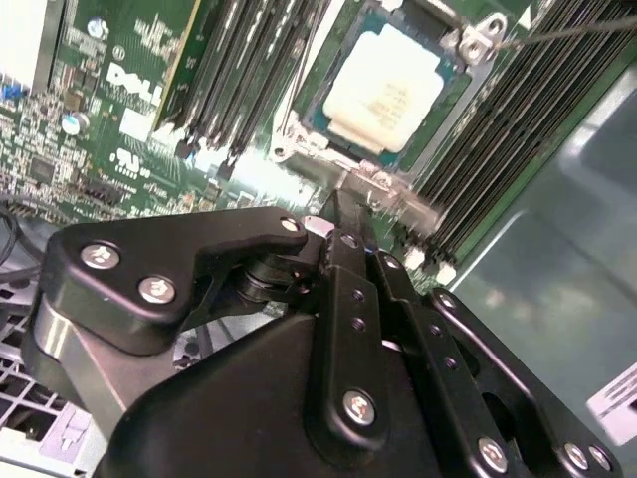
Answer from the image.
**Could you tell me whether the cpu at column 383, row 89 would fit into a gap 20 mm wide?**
Nope.

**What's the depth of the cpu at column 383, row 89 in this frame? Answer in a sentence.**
From where the picture was taken, the cpu at column 383, row 89 is about 0.173 m away.

